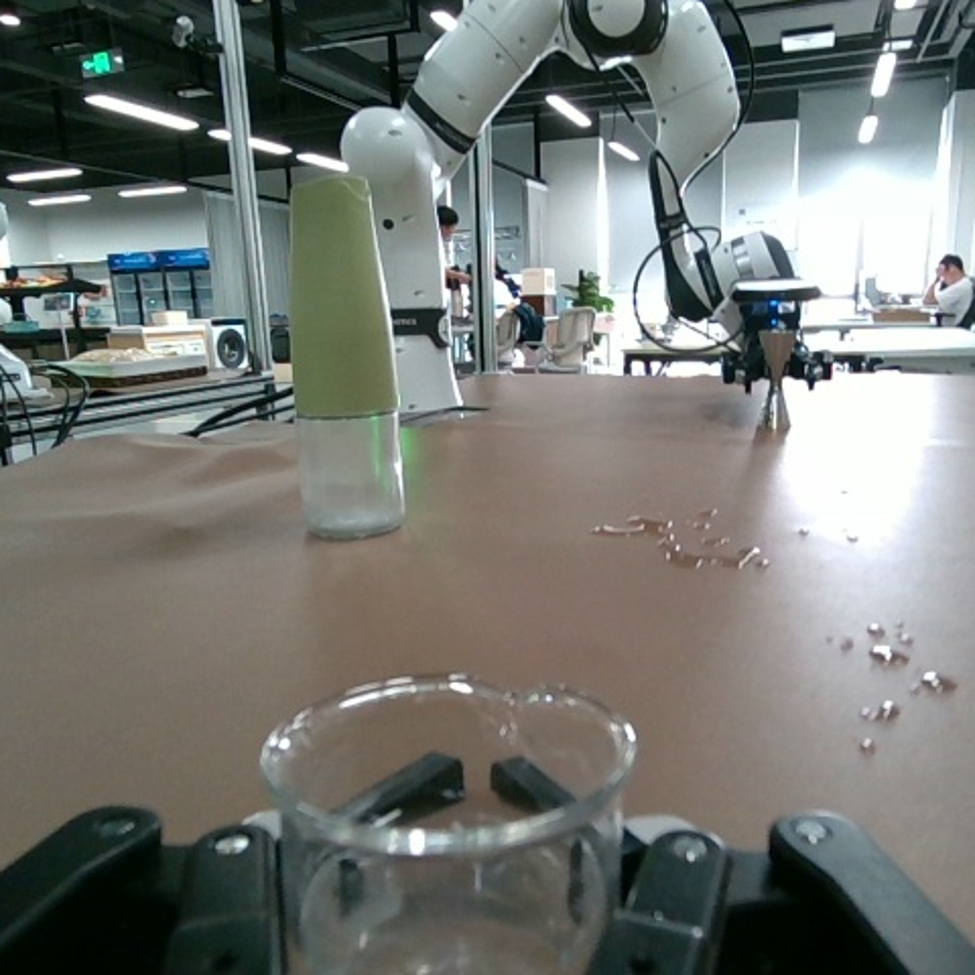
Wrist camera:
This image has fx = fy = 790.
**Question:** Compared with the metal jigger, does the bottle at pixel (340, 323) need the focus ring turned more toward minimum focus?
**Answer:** Yes.

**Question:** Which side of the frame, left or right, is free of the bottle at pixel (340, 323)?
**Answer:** Right.

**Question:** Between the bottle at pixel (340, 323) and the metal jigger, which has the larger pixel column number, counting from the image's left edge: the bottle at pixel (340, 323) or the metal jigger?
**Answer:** The metal jigger.

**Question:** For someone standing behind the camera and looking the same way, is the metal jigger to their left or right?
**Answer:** Right.

